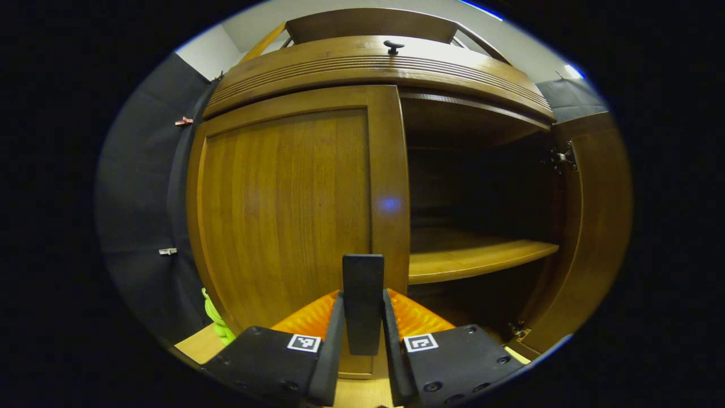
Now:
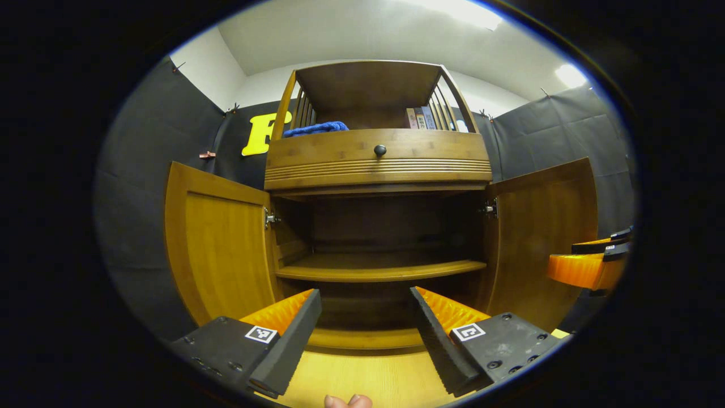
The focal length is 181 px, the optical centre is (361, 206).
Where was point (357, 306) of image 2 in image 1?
hidden
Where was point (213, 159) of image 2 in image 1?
[189, 125]
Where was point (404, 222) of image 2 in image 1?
[418, 190]
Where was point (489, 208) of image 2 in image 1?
[562, 157]
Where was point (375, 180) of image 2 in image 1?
[388, 76]
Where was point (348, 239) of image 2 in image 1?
hidden
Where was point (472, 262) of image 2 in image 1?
[534, 243]
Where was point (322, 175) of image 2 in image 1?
[288, 78]
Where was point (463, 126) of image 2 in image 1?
hidden
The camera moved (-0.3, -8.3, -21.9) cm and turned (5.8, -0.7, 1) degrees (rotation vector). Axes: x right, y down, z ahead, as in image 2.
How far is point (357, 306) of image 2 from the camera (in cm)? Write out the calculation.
In image 1: hidden, so can't triangulate
Estimated depth ≈ 69.4 cm
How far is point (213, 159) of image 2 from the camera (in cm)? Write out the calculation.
In image 1: (189, 125)
Lens distortion: too large to triangulate
Estimated depth ≈ 80.1 cm
